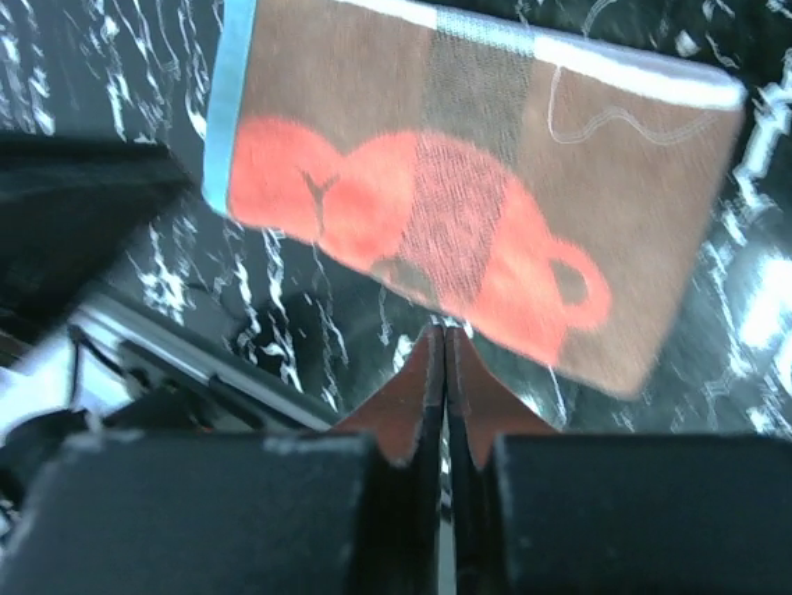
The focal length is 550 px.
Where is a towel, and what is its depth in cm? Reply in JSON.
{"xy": [518, 176], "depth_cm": 22.0}
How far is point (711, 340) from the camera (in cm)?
22.2
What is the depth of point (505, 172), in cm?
22.3
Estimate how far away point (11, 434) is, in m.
0.381
